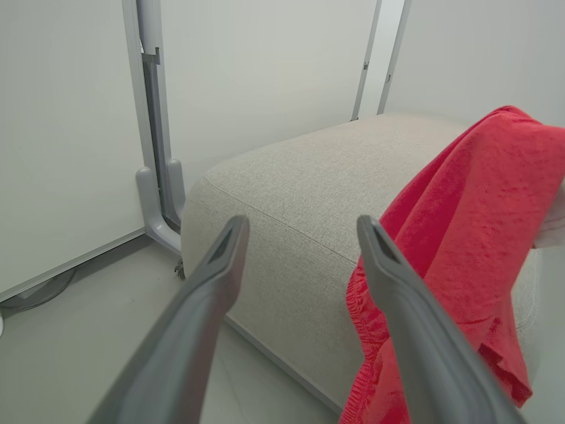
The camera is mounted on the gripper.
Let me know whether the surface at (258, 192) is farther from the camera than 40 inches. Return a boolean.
false
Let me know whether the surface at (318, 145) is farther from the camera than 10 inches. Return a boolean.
true
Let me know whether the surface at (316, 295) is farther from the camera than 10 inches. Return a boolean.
true
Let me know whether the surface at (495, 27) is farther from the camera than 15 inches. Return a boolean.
true
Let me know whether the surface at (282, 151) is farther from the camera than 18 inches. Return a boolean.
true
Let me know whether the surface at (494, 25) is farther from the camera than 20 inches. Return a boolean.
true
